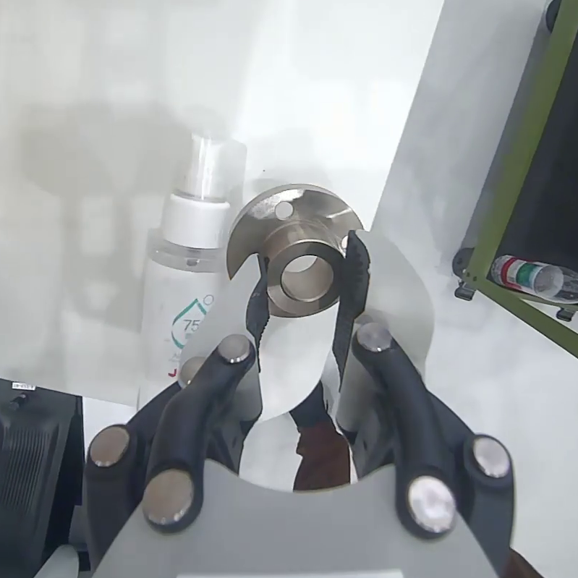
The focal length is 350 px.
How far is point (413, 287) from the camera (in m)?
0.101
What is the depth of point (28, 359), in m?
0.193
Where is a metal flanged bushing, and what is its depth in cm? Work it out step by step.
Pixel: (296, 226)
Endpoints: (231, 229), (341, 266)
Size in pixels = sqrt((341 - 231)^2 + (266 - 229)^2) = 116 px
Real size: about 4.2 cm
Distance = focal length * real size / size in pixels = 350 * 4.2 / 116 = 12.7 cm
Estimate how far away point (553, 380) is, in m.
0.943
